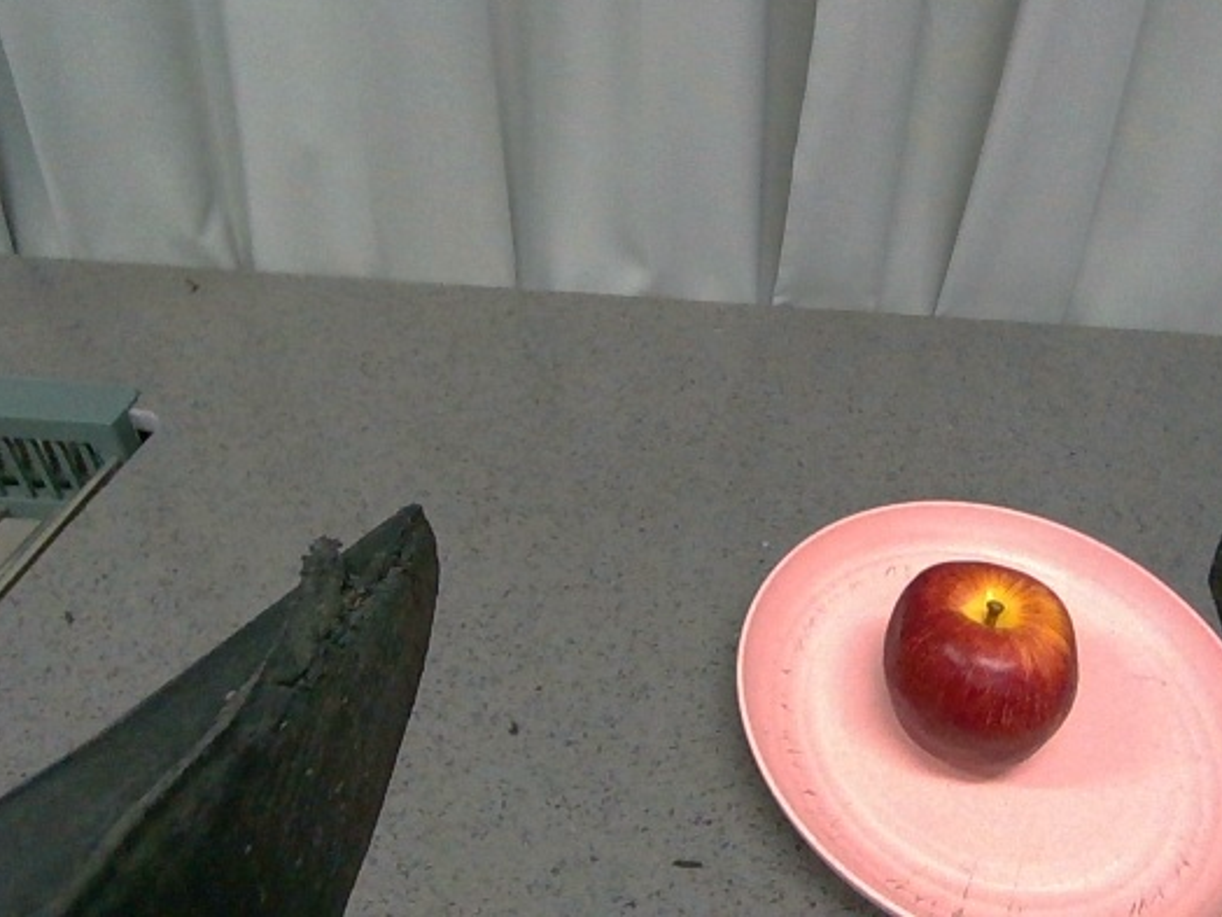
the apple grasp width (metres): 0.074
